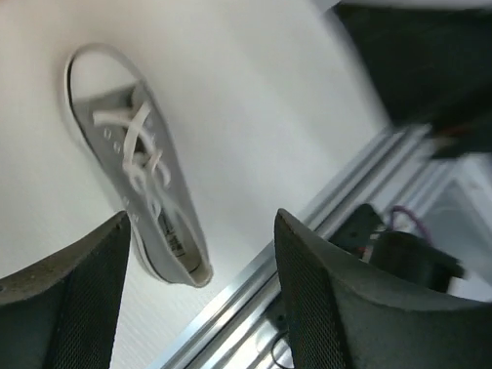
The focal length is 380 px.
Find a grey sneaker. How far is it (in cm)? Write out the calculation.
Location: (114, 110)
Endpoints: (82, 46), (193, 285)
Size in pixels = √((193 − 82)² + (285 − 46)²) = 264 px
Real size ≈ 25.6 cm
Depth = focal length × real size ÷ size in pixels = 380 × 25.6 ÷ 264 = 36.8 cm
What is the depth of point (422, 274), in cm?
31.9
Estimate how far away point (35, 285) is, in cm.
7.9
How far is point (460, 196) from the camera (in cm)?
54.2
